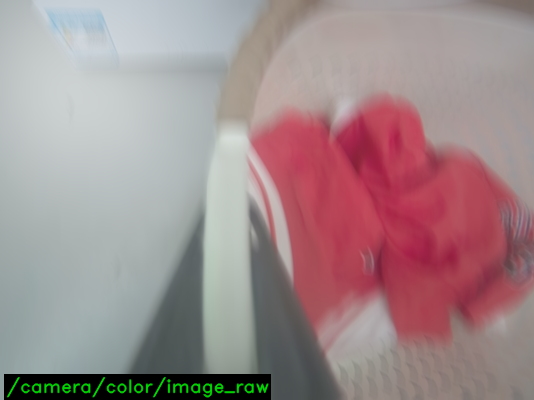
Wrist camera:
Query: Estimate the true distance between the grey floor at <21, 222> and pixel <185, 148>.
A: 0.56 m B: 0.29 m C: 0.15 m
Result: B
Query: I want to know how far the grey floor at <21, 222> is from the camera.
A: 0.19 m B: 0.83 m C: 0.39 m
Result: C
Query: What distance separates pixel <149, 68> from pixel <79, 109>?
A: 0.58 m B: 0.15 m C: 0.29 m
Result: B
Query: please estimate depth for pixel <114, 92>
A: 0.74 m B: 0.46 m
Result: B
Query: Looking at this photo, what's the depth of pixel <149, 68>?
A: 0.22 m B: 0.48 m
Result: B
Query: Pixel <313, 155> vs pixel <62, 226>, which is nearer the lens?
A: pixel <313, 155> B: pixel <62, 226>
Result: A
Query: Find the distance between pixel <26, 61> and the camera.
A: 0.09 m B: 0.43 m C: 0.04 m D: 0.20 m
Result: B
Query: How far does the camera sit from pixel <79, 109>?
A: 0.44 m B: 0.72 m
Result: A
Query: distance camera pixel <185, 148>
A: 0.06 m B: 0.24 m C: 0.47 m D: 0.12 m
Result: C
